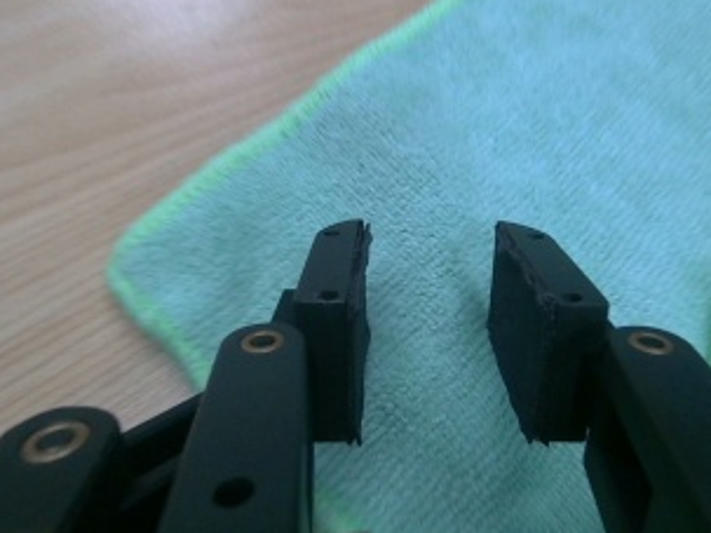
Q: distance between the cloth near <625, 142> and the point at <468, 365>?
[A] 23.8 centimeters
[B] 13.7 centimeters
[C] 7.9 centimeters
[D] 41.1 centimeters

[C]

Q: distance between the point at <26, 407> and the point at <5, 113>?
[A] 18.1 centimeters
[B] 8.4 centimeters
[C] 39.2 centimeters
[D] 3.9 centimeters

[B]

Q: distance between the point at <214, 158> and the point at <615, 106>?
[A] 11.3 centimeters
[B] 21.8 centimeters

[A]

